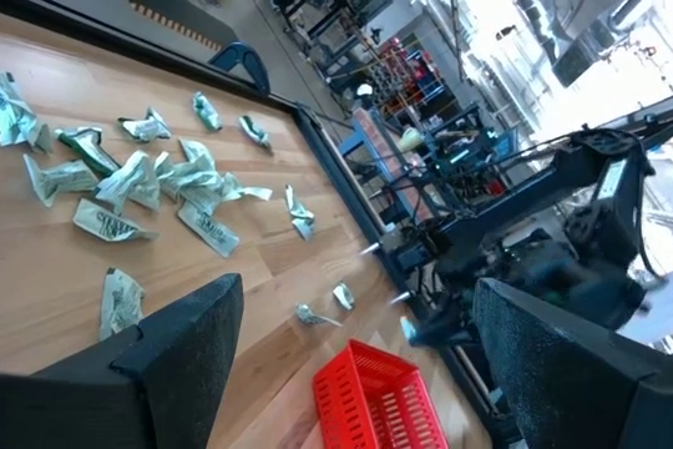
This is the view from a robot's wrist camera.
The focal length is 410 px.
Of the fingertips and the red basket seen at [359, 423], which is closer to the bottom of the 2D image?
the red basket seen at [359, 423]

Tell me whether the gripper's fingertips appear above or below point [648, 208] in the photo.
below

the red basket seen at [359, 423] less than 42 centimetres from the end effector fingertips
yes

